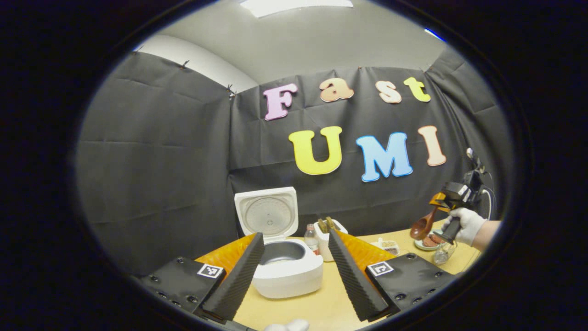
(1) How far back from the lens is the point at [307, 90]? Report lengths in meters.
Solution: Roughly 1.021 m.
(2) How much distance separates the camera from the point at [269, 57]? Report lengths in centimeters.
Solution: About 182.1 cm.
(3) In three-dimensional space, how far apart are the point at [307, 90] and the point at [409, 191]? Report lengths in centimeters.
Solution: Best guess: 113.5 cm.
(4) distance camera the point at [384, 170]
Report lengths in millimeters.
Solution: Estimated at 827 mm.
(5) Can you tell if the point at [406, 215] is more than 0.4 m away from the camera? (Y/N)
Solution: Y
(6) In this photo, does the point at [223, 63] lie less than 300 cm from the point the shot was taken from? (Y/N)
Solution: Y
